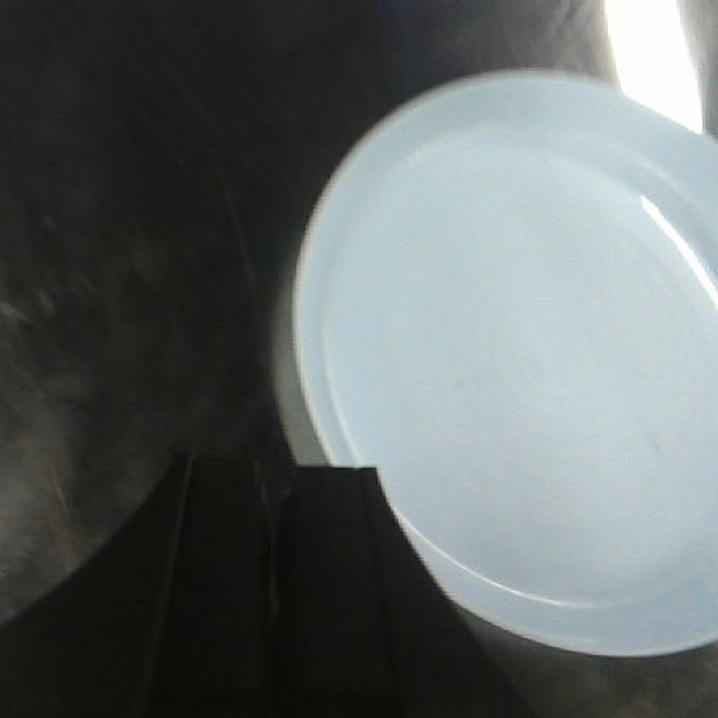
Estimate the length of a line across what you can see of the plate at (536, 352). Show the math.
Physical size: about 18.4 cm
Edges: (536, 73), (536, 640)
Apparent size = 640 - 73 = 567 px
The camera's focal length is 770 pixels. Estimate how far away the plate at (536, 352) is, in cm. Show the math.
Distance = focal length * physical size / apparent size = 770 * 18.4 / 567 = 25.0 cm
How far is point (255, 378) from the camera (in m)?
0.245
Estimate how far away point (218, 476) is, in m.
0.106
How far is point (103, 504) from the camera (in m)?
0.229
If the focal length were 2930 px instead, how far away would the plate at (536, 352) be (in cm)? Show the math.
Distance = focal length * physical size / apparent size = 2930 * 18.4 / 567 = 95.1 cm
